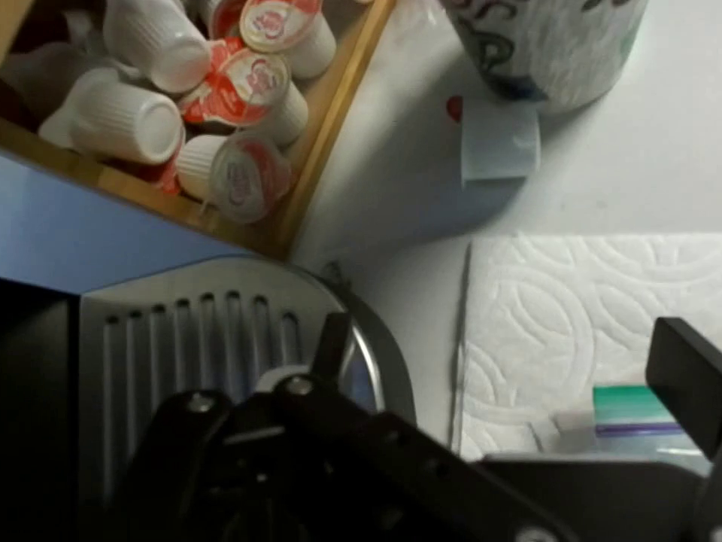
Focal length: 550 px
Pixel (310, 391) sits 4.5 inches from the camera.
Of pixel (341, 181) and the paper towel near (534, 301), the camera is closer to the paper towel near (534, 301).
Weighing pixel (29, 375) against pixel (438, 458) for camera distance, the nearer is pixel (438, 458).
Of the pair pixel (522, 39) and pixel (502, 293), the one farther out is pixel (502, 293).
